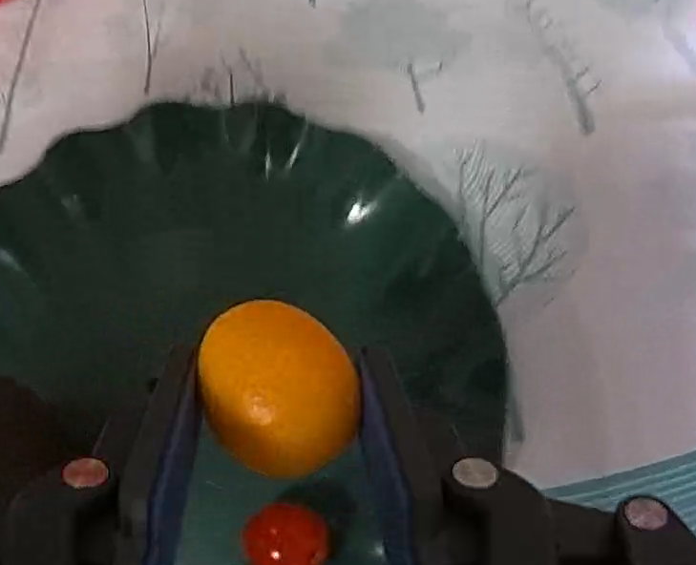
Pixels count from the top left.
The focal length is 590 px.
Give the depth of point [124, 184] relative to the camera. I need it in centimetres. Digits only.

23.6

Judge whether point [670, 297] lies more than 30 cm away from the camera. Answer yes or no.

no

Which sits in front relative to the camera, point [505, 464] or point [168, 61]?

point [505, 464]

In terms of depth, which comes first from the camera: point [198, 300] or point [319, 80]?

point [198, 300]

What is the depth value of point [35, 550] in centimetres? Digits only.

6.2

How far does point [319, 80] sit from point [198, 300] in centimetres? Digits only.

12.3

